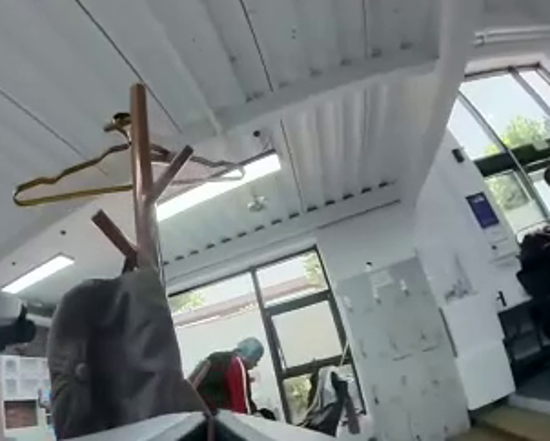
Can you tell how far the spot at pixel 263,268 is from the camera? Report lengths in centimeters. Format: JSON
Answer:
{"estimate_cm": 380}
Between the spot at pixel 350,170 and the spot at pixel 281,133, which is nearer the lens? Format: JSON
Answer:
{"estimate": "spot at pixel 281,133"}
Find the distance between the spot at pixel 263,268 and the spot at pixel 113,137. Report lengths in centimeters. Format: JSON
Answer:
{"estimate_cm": 258}
